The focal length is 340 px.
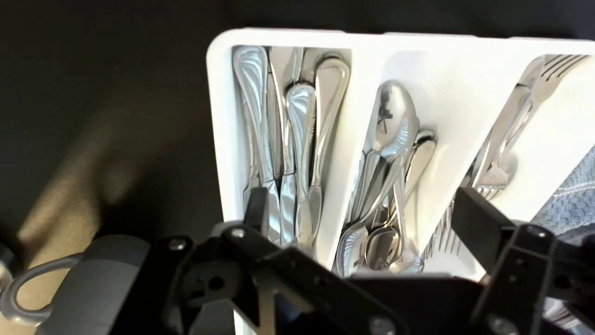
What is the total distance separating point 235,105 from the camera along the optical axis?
0.24m

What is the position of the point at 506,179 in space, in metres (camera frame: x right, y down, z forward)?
(0.201, 0.011, 0.332)

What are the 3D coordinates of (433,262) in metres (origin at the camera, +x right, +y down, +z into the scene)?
(0.153, 0.109, 0.392)

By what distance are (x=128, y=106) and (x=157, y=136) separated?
3.0 cm

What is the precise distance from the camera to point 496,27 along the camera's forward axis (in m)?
0.24

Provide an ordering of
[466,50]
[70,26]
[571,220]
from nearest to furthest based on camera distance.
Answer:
[70,26] < [466,50] < [571,220]

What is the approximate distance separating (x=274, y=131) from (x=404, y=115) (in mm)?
102

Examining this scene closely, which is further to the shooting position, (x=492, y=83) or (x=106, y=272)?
(x=106, y=272)

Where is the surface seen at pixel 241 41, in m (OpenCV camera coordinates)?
(-0.034, -0.074, 0.200)

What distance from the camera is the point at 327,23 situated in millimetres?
226

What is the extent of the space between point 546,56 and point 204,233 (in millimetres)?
333

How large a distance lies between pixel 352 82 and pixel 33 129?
233mm

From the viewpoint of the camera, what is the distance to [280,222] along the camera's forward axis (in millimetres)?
325

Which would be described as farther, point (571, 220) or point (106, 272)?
point (571, 220)

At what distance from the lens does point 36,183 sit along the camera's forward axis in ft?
0.92

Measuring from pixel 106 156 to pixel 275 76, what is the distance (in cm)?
15.4

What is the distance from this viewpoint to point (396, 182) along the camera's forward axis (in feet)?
1.03

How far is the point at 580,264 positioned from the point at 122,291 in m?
0.32

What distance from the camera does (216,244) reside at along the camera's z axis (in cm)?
11.5

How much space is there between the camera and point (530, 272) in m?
0.09

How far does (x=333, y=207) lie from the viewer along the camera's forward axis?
0.982 ft

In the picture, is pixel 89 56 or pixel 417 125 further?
pixel 417 125

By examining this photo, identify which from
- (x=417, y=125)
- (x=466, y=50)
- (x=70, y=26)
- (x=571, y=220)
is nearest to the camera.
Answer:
(x=70, y=26)
